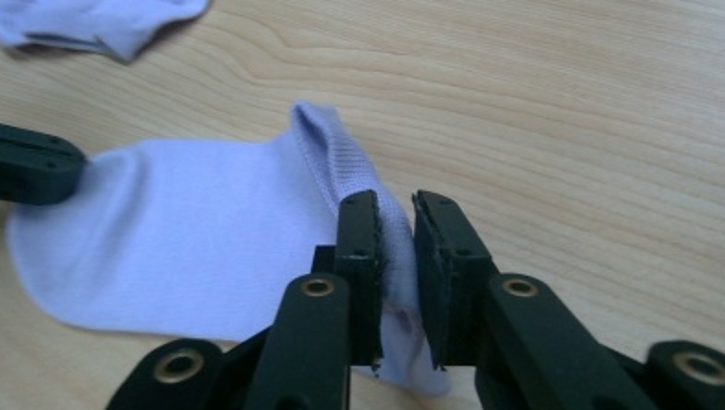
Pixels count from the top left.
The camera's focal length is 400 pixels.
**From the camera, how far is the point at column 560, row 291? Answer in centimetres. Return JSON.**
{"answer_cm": 12.7}

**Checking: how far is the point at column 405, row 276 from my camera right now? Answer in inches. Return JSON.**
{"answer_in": 3.7}

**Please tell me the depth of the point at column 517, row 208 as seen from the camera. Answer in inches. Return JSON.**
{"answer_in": 5.6}

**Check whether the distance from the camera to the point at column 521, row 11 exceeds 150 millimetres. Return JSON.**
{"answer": true}

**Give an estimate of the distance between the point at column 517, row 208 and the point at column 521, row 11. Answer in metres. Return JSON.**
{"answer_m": 0.113}

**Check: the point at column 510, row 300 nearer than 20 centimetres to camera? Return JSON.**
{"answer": true}

